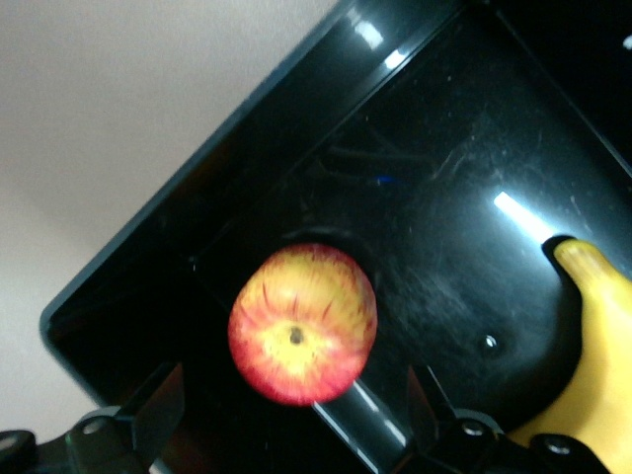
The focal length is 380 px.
Counting pixel rows from the top of the image, which of the apple or the banana has the lower row index?
=> The apple
Hooking the banana and towing it rightward across the picture would take it which way, away from the centre or toward the centre?
=> Away from the centre
Suppose an object were set at the exact midpoint of the apple and the banana. Would it show up right of the apple in the image?
=> Yes
